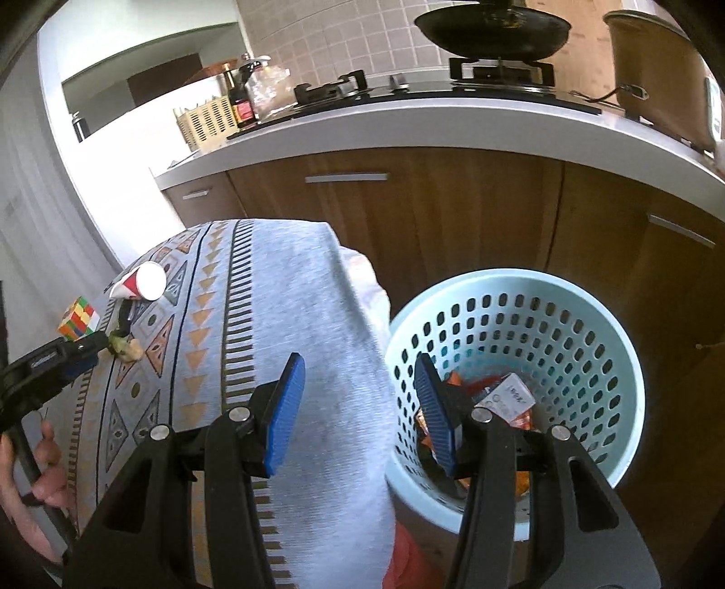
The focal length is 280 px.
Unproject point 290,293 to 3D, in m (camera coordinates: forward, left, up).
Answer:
(0.252, 0.065, 0.001)

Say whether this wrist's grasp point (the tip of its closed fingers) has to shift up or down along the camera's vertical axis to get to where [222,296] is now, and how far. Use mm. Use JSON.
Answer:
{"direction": "up", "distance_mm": 34}

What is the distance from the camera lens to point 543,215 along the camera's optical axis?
285 millimetres

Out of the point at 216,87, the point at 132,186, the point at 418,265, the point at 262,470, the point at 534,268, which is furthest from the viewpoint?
the point at 216,87

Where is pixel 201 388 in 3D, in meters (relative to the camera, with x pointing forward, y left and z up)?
(0.193, 0.132, -0.077)

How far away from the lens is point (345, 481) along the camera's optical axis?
0.451 feet

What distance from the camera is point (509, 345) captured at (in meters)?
0.339

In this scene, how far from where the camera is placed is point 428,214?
37.6cm

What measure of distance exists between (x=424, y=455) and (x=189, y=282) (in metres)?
0.375

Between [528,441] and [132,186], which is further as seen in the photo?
[132,186]

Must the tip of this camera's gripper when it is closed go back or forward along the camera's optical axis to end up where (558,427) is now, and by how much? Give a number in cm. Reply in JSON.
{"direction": "back", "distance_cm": 6.5}

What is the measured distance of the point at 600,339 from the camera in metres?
0.213

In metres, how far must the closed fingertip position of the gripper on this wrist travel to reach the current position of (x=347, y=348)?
0.070

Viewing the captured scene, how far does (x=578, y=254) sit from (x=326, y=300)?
1.088 feet

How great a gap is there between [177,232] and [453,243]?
0.843m

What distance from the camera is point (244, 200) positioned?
545 millimetres

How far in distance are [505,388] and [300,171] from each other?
0.444m

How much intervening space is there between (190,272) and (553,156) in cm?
45.4

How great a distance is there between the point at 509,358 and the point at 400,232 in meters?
0.251

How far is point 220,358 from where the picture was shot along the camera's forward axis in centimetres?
21.3

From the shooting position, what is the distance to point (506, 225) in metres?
0.325

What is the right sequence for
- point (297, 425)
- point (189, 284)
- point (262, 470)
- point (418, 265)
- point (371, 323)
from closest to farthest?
point (262, 470) → point (297, 425) → point (371, 323) → point (189, 284) → point (418, 265)

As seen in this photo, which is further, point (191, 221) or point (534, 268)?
point (191, 221)

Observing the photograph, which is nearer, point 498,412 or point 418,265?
point 498,412

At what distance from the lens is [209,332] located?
0.236 m

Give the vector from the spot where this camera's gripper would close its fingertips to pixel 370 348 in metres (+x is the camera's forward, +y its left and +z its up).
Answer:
(0.064, -0.005, -0.001)

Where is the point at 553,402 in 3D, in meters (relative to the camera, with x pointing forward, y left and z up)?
(0.301, -0.268, -0.150)
